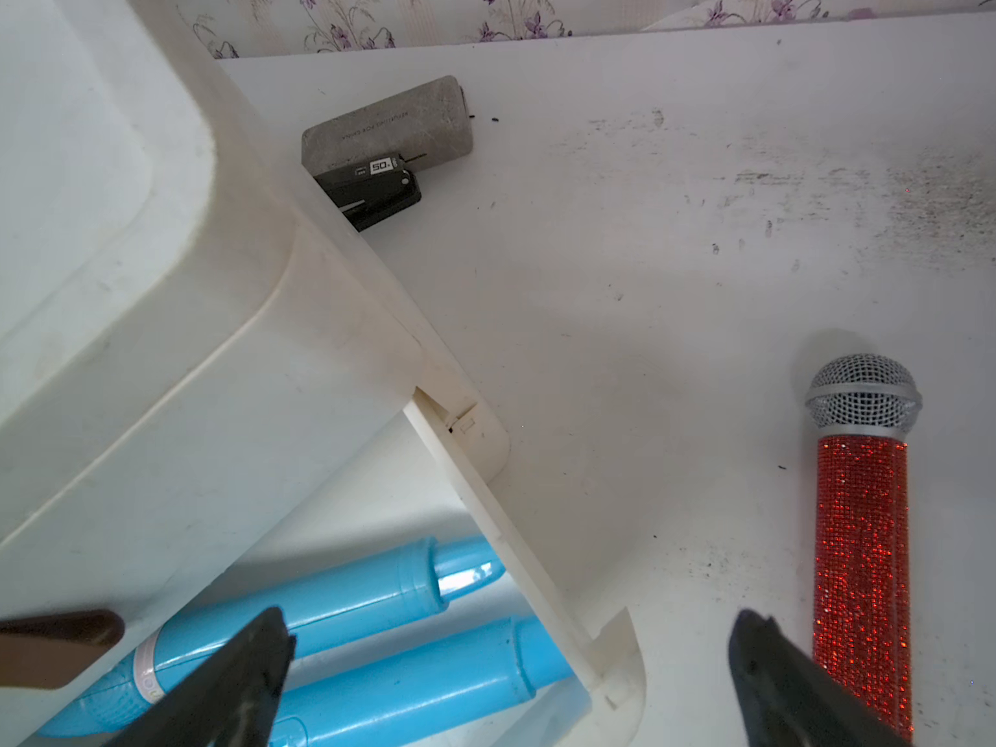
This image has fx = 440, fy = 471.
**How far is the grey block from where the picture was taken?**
I'd estimate 38.9 cm.

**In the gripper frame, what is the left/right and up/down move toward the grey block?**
Correction is 7.9 cm left and 10.9 cm up.

